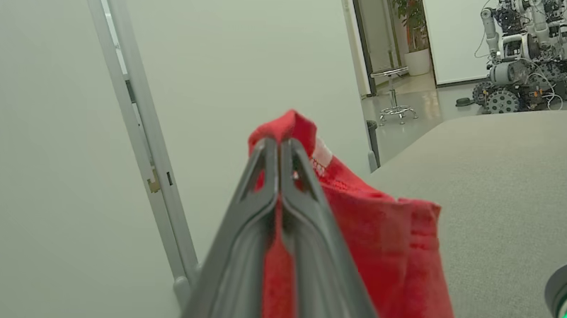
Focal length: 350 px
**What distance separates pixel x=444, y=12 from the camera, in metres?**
3.818 m

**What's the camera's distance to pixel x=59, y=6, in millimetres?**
666 mm

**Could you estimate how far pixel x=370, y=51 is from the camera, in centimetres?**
425.5 cm

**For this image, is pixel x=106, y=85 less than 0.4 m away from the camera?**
no

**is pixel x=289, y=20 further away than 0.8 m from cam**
yes

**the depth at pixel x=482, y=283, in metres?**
0.462 m

